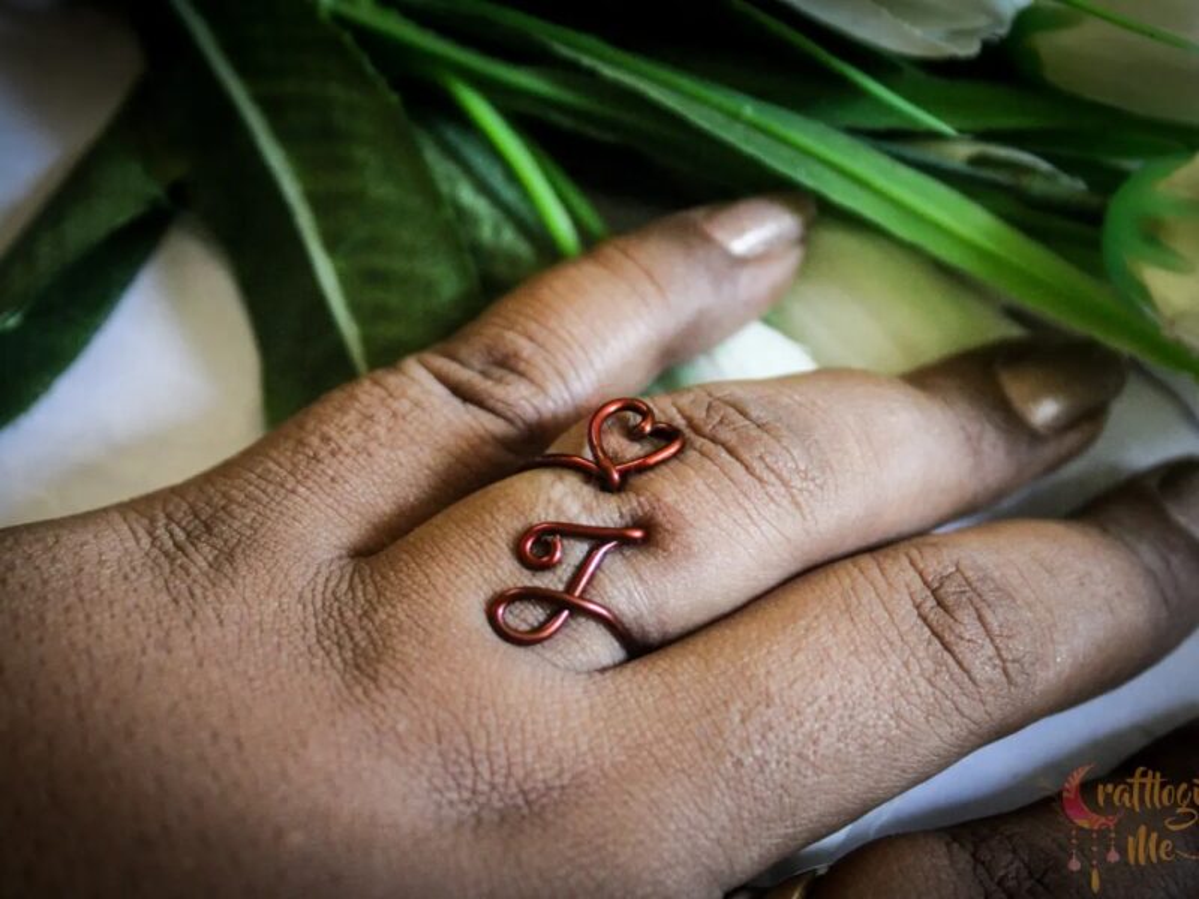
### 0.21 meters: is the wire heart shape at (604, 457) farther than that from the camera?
no

